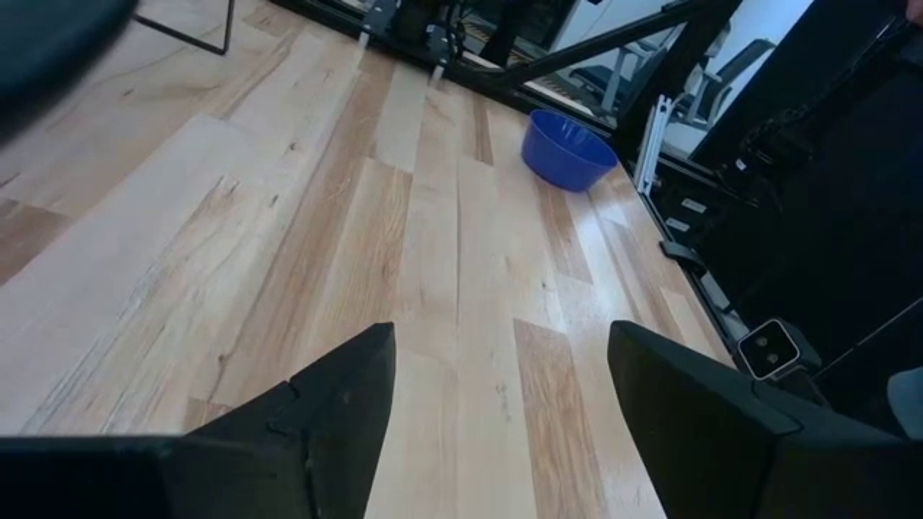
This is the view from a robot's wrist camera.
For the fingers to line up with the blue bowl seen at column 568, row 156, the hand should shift 104 mm right.
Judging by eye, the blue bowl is 519 mm from the camera.
